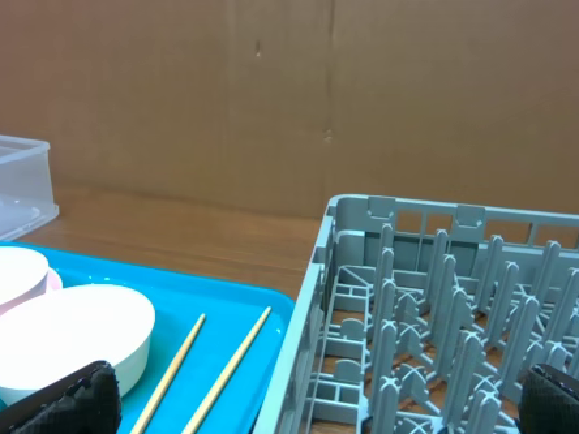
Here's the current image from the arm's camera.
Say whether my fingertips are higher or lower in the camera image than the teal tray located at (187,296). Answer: lower
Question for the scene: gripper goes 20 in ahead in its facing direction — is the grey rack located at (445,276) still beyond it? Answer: no
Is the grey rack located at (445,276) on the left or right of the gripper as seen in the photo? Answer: right
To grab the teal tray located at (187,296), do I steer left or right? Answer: left
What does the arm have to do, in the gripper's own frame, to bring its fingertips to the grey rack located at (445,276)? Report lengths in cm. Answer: 11.0 cm right, 12.1 cm down, 25.1 cm forward
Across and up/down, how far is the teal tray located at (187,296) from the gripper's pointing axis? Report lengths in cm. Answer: 14.2 cm left, 18.0 cm down
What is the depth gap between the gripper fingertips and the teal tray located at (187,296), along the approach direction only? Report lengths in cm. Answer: 30.7 cm
